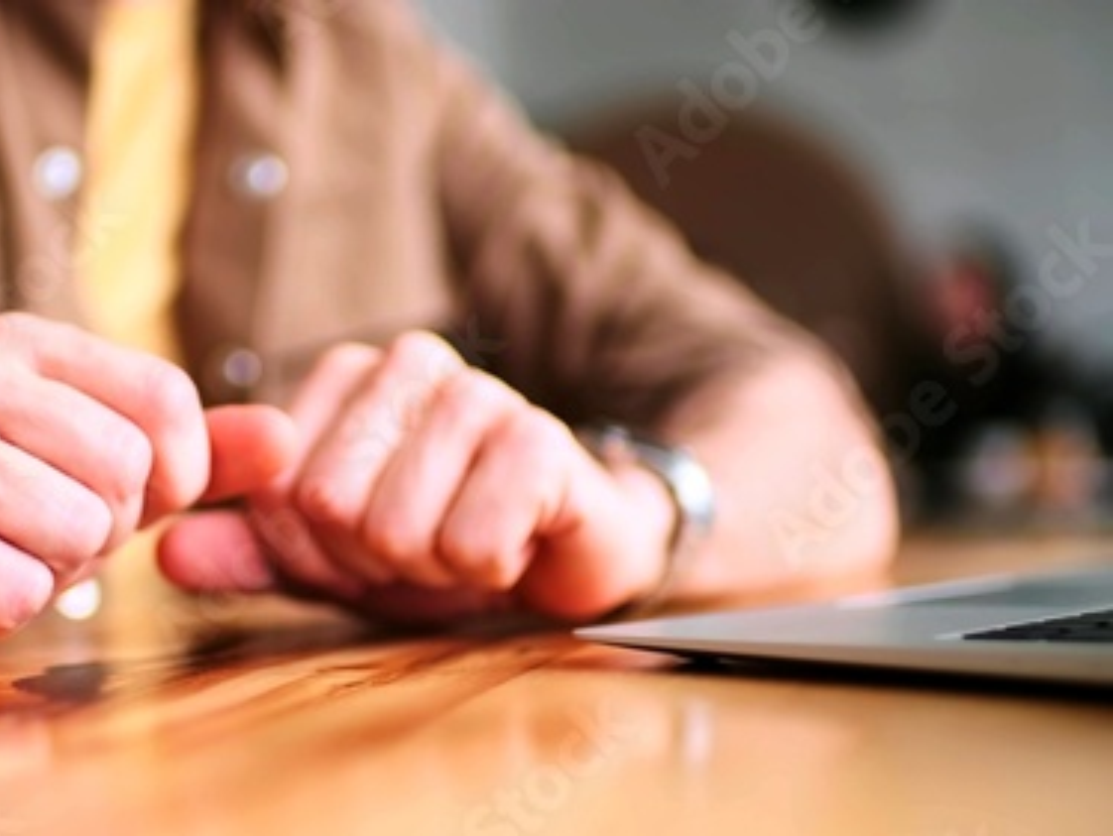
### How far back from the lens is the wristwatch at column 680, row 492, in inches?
40.6 in

